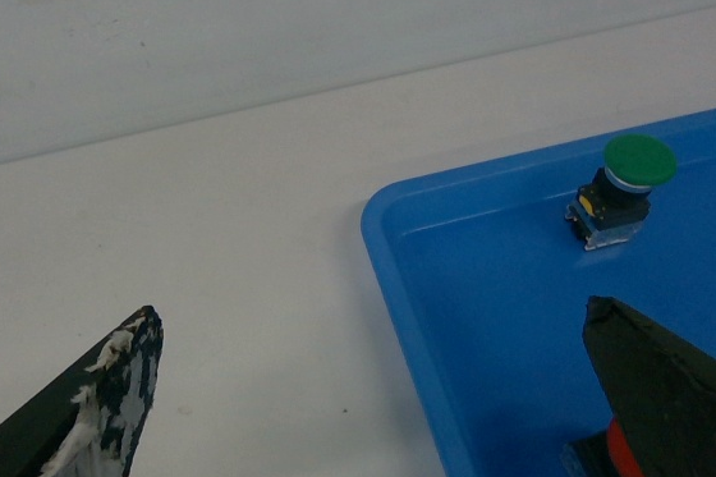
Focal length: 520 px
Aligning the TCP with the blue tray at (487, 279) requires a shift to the right.
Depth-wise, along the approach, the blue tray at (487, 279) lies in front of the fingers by 19 centimeters.
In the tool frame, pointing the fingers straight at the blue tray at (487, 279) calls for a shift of 9 centimeters right and 14 centimeters down.
